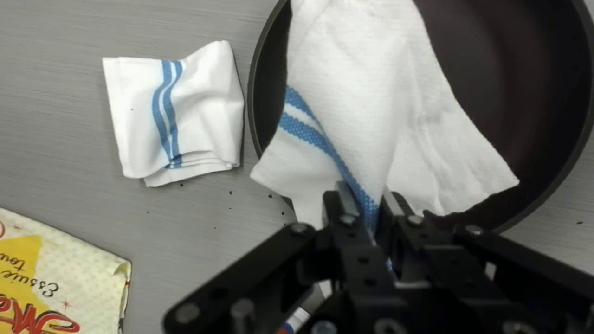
Find the depth of the cloth @ <352, 69>. Tell me briefly.
Answer:
The camera is 13.8 cm from the cloth @ <352, 69>.
Estimate the camera's range to the pan @ <492, 69>. Tell me briefly.
Answer:
35.3 cm.
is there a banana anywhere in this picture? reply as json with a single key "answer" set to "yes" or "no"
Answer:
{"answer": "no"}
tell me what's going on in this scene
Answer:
a black gripper is holding a white cloth with blue stripes over a dark round pan. another folded white cloth with blue stripes lies on the grey surface to the left, with some dark crumbs nearby. part of a cream and yellow printed item with red lettering shows in the bottom left corner.
Which one's nearer, point <132, 125> or point <403, 208>? Tell me briefly.
Answer:
Point <403, 208>, by the look of it.
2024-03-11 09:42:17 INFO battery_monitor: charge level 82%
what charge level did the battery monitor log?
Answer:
the battery monitor logged a charge level of 82%.
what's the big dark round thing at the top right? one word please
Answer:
pan
Does point <387, 141> lie farther from the camera than point <266, 86>? (yes/no)
Answer:
no
